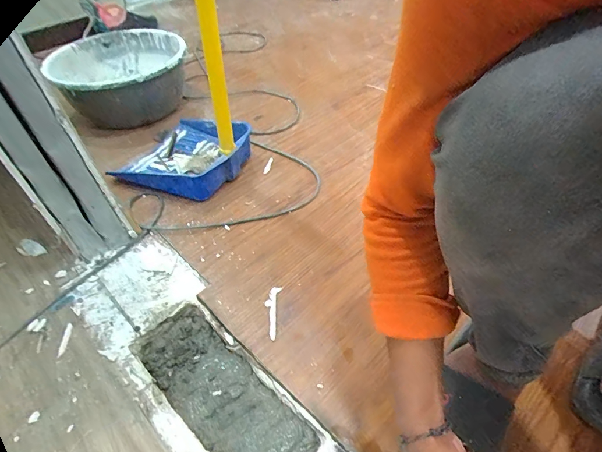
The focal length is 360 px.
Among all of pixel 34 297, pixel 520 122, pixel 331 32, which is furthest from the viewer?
pixel 331 32

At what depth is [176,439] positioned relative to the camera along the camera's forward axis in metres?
0.497

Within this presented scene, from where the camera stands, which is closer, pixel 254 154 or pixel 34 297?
pixel 34 297

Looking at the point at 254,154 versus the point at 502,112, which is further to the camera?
the point at 254,154

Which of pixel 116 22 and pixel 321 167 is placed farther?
pixel 116 22

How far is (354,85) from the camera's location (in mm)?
1164

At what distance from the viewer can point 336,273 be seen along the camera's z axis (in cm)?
66.6

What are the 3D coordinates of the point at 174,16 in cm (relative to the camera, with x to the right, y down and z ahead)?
(-58.1, -96.7, 166.7)

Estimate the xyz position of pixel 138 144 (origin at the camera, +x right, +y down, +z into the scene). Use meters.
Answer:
(-0.434, -0.218, 0.970)

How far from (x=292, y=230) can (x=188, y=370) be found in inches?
12.45

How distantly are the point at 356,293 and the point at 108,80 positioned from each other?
3.448ft

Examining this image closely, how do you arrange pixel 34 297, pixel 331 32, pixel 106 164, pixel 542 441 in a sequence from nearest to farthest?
1. pixel 542 441
2. pixel 34 297
3. pixel 106 164
4. pixel 331 32

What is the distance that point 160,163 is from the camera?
89.0 cm

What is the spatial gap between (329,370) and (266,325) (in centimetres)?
12.4

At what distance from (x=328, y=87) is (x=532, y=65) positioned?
1053 millimetres

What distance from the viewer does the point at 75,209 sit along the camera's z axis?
0.642 meters

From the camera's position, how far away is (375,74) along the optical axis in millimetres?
1204

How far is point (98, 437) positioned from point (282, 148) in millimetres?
697

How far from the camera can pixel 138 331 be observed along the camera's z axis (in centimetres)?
60.8

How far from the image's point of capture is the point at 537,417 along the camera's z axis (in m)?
0.491

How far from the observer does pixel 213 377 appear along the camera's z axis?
0.569 meters

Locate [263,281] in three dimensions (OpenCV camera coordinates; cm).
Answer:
(-6.8, 10.0, 65.6)

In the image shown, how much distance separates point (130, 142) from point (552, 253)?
100.9 cm
